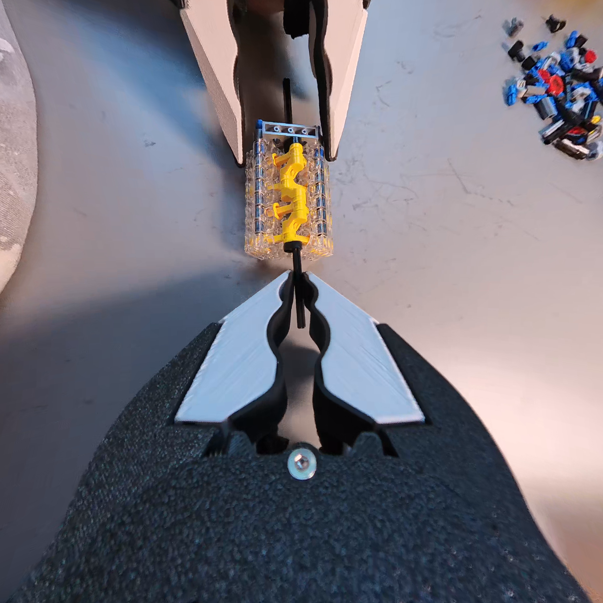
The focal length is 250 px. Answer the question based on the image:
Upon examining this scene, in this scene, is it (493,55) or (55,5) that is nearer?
(55,5)

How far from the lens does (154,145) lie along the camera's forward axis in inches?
6.37

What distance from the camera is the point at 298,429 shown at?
0.470ft

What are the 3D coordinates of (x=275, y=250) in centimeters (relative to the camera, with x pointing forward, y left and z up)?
(14.5, 1.5, 2.9)

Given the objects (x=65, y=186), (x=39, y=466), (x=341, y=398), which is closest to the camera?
(x=341, y=398)

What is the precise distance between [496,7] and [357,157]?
217 millimetres

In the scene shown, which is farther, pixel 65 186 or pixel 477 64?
pixel 477 64

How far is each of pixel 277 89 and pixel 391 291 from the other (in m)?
0.17

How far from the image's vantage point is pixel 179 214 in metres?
0.16

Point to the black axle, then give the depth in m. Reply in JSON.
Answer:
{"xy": [298, 266], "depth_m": 0.139}

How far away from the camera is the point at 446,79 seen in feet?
0.68

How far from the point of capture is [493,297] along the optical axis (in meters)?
0.18

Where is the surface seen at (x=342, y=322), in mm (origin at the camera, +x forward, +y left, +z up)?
(97, -16, -8)

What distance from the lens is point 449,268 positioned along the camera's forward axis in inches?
6.89

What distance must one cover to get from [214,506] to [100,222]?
0.549 feet

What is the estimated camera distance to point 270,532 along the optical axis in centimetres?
4.3

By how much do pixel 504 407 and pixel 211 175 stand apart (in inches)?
9.47

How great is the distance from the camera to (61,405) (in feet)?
0.42
